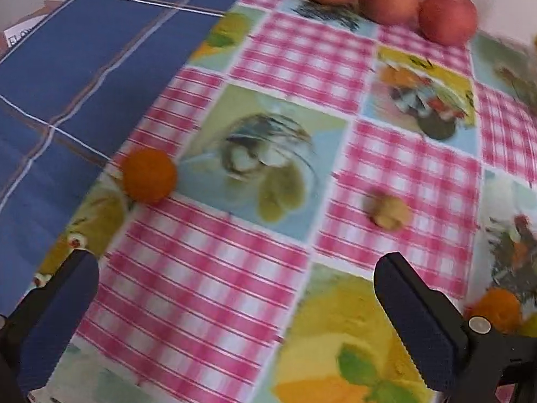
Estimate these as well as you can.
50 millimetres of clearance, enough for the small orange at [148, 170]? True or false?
true
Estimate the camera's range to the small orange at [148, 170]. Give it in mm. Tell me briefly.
The small orange at [148, 170] has a depth from the camera of 217 millimetres.
